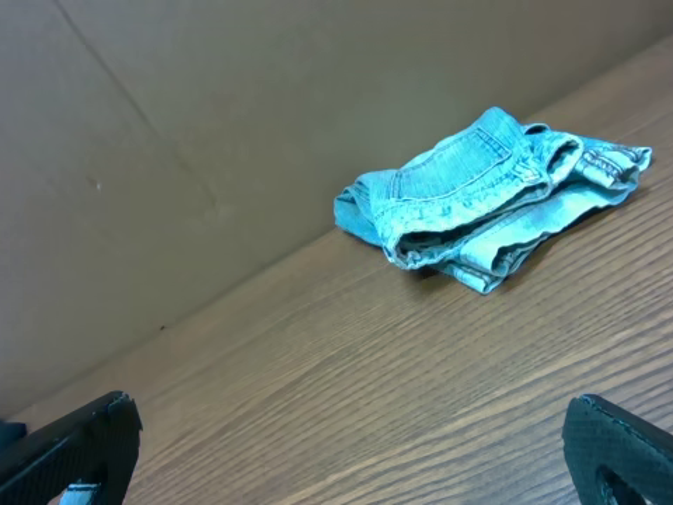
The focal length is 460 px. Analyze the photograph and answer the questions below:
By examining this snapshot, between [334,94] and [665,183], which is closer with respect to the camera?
[665,183]

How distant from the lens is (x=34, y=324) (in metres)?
0.646

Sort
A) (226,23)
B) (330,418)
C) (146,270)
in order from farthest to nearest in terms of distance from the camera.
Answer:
(146,270) > (226,23) > (330,418)

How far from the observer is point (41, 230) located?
1.892 ft

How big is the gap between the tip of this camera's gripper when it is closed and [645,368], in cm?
22.9

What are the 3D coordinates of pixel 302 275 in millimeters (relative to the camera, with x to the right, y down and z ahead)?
(-42, 29, 570)

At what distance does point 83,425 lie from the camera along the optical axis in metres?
0.078

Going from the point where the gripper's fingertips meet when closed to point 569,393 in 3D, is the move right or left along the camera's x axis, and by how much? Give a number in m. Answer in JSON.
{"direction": "right", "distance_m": 0.133}

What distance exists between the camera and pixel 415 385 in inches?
12.93

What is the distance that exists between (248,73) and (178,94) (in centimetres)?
8.3

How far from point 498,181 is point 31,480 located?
402 millimetres

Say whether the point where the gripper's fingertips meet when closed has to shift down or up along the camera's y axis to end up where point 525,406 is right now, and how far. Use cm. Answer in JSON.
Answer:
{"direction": "down", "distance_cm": 5.8}

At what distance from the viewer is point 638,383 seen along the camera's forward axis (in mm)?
242

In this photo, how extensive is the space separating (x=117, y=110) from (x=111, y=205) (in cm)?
12.1

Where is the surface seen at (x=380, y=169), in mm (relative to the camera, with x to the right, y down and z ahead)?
(59, -112, 607)

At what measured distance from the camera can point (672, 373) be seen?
0.236m

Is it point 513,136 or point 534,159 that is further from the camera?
point 513,136

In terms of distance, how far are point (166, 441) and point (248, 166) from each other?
0.325 m

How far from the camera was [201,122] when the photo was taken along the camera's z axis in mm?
542

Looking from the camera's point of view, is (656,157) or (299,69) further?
(299,69)

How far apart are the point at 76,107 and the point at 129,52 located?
88mm

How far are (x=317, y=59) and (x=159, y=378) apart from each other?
0.426 meters

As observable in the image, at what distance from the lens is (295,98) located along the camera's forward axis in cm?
54.6

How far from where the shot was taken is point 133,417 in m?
0.095

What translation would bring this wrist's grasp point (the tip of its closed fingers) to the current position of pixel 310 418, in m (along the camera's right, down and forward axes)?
(-0.023, 0.097, 0.265)

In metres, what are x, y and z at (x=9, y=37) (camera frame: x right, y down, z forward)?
(-0.333, -0.220, 0.469)

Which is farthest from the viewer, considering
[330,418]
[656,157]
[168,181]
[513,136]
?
[168,181]
